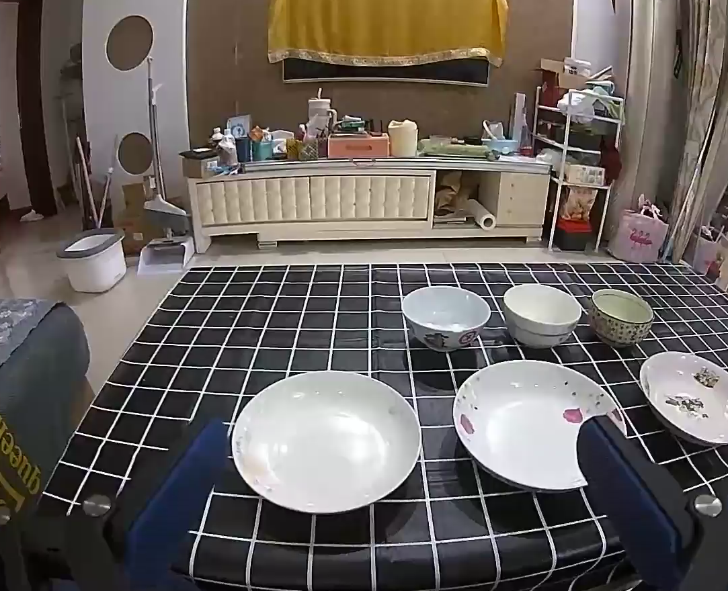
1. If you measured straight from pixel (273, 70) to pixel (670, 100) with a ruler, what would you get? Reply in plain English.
They're about 2.07 meters apart.
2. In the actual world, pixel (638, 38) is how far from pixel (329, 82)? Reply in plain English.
Best guess: 1.60 meters.
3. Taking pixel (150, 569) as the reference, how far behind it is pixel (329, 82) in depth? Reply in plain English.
1.78 meters farther.
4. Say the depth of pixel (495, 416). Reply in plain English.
Looks like 0.42 meters.
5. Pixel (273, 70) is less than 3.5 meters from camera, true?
Yes
